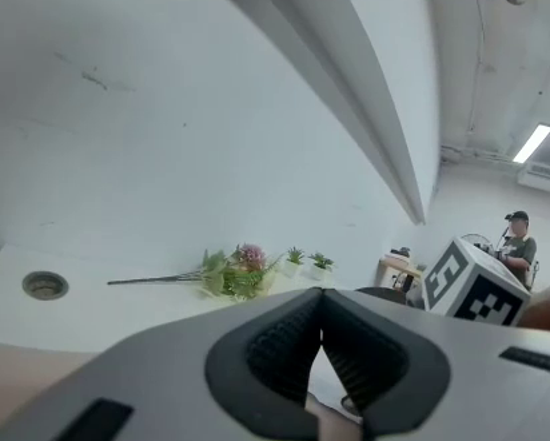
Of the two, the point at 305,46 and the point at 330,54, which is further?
the point at 330,54

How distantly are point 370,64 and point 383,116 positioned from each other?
33.0 cm

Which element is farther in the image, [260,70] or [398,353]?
[260,70]

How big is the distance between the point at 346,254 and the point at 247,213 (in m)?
0.775

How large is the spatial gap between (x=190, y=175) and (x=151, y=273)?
21.1 cm

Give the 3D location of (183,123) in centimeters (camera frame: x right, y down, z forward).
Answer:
(-18.1, -17.8, 35.3)

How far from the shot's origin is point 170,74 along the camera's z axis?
11.77 inches

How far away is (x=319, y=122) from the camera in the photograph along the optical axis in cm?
60.5

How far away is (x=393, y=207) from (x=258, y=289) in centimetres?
168.8

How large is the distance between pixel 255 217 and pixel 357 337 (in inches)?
19.34

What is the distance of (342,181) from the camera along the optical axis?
82.3 centimetres

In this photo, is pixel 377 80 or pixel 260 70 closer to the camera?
pixel 260 70

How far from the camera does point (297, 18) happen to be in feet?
1.284

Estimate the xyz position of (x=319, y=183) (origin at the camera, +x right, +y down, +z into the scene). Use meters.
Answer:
(0.162, -0.134, 0.714)

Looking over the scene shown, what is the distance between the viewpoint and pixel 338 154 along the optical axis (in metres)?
0.740

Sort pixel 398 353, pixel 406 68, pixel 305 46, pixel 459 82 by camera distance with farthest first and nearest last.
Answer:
pixel 459 82
pixel 406 68
pixel 305 46
pixel 398 353

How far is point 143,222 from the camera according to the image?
0.367 m

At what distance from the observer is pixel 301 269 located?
0.643m

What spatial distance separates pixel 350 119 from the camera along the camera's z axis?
0.722 meters

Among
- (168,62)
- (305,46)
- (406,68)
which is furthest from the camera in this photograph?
(406,68)

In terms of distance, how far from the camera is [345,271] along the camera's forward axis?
117.9 centimetres

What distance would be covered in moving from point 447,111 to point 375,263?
2.759m

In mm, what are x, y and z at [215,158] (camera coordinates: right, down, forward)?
(-131, -130, 423)
